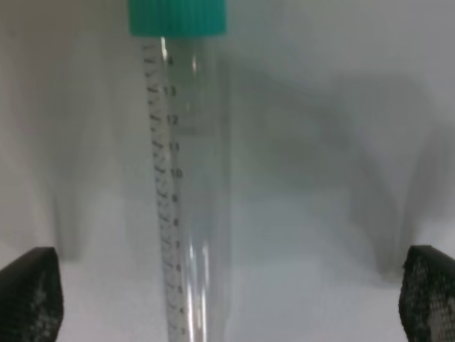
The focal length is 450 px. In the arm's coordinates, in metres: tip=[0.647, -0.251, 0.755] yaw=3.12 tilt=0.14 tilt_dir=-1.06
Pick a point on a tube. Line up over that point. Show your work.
Tube: at (190, 200)
Going straight down, the gripper lands at: (227, 258)
Gap right in the image ≈ -0.011 m
Gap up in the image ≈ 0.018 m
Image right, in the arm's axes = (cos(yaw), sin(yaw)) = (cos(3.12), sin(3.12)) = (-1.000, 0.022)
Image up, in the arm's axes = (-sin(yaw), cos(yaw)) = (-0.022, -1.000)
Move = gap right × image right + gap up × image up = -0.011 × (-1.000, 0.022) + 0.018 × (-0.022, -1.000) = (0.011, -0.018) m
Goal = tip + move = (0.647, -0.251) + (0.011, -0.018) = (0.658, -0.269) m
Distance to move = √(0.011² + (-0.018)²) = 0.021 m
Lined up before the move (within 0.02 m)? 0.021 ≥ 0.02, so no
